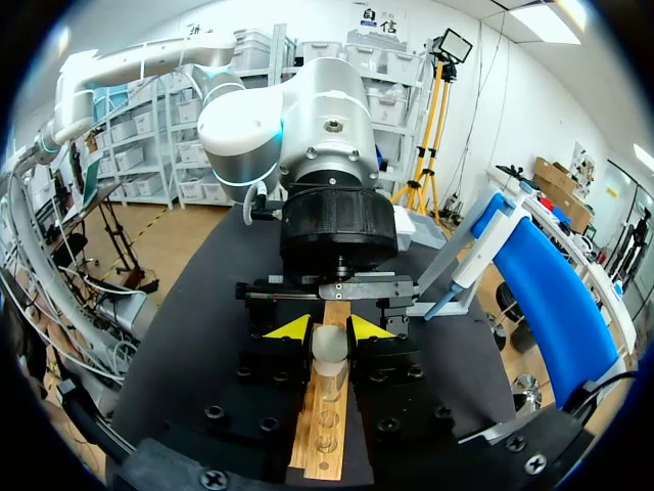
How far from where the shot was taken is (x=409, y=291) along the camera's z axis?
158 millimetres

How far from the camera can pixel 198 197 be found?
193.9cm

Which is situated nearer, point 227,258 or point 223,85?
point 223,85

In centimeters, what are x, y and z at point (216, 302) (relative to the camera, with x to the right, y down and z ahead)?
(-22.4, 12.2, 36.4)

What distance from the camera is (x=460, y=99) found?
1639 mm

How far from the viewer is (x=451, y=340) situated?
0.330 metres

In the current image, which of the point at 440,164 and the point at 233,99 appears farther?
the point at 440,164

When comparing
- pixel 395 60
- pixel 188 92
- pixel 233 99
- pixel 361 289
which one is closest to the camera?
pixel 361 289

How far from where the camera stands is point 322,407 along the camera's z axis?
176 mm

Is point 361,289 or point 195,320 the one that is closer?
point 361,289

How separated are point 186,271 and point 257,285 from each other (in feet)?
1.218

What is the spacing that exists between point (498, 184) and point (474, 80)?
1.200m

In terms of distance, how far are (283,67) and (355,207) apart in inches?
72.88

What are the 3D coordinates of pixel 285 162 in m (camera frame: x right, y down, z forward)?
(-0.040, -0.067, 0.176)

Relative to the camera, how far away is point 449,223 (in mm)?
2274

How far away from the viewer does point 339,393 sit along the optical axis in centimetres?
19.1

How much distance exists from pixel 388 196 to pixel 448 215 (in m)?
0.939

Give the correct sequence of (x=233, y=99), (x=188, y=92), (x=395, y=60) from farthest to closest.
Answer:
(x=188, y=92)
(x=395, y=60)
(x=233, y=99)

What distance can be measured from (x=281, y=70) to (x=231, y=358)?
71.36 inches

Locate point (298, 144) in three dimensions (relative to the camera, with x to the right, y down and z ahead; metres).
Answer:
(-0.027, -0.079, 0.167)

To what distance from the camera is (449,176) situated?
2.175m

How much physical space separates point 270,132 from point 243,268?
32.6cm

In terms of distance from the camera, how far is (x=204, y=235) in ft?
5.571
